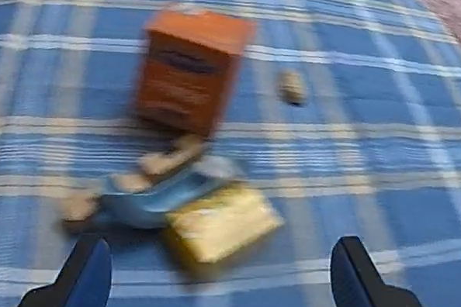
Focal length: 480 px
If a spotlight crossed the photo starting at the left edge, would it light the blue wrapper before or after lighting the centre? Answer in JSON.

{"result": "before"}

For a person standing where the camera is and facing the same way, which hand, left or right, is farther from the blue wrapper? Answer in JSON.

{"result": "right"}

